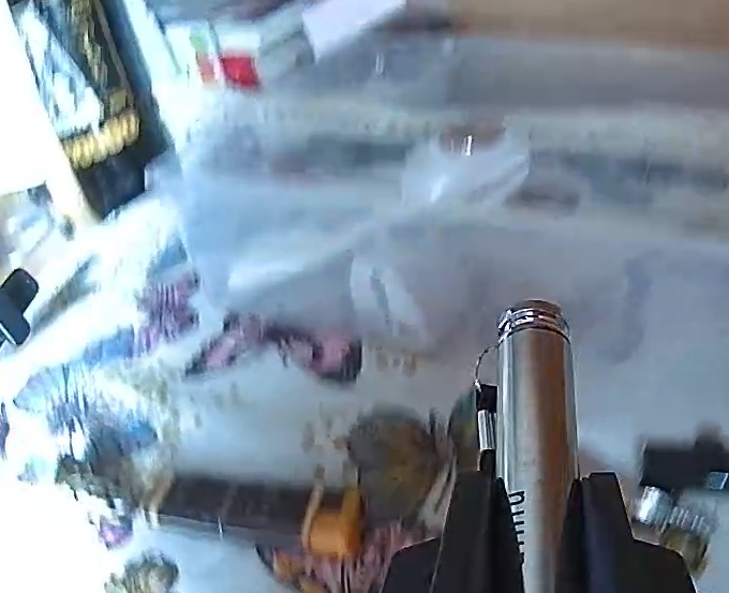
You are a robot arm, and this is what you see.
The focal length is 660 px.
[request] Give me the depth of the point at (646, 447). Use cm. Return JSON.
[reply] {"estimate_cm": 19.1}
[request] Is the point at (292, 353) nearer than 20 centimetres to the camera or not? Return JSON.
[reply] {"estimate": false}
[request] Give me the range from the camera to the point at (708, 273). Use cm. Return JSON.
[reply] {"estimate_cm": 15.5}
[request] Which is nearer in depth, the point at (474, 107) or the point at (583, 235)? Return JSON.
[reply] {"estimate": "point at (583, 235)"}
